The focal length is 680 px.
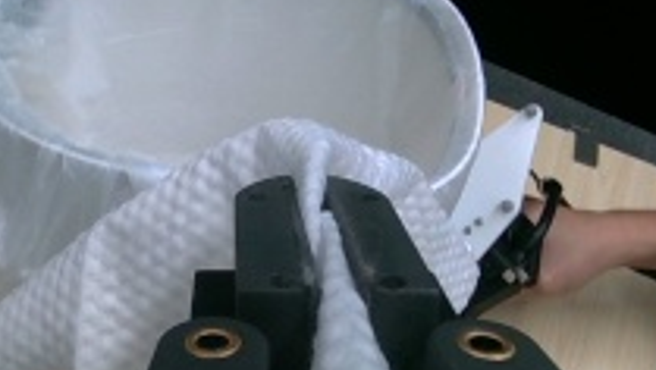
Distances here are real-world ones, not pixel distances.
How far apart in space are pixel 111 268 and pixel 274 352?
0.070 metres

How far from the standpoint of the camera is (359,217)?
10.3cm

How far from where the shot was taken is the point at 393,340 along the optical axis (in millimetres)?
82

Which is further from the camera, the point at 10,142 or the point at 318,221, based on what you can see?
the point at 10,142

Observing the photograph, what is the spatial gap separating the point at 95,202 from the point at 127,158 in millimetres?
18

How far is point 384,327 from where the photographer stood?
0.082m

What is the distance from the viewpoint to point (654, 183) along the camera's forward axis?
65.4 centimetres

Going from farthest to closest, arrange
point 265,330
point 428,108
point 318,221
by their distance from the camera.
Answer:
point 428,108 > point 318,221 > point 265,330

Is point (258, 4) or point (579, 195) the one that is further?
point (579, 195)

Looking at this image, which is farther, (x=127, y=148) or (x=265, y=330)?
(x=127, y=148)

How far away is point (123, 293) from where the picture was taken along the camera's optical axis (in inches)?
5.50

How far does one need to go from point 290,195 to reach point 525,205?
0.325 meters

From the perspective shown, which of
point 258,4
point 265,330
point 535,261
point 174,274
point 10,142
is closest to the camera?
point 265,330

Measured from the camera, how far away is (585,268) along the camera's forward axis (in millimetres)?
463

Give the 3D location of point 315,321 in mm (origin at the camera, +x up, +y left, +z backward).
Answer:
(-17, 2, -84)

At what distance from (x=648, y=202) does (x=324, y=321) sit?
24.38 inches

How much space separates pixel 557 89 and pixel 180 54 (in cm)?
134.7

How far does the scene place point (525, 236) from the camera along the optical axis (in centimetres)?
40.2

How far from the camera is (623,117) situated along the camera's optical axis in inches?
60.85

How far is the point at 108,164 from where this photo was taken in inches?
8.71

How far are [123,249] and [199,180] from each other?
22mm

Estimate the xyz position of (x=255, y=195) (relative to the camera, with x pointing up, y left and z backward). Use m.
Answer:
(-0.002, 0.012, -0.111)

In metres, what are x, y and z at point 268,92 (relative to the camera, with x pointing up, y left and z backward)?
(0.053, 0.035, -0.387)
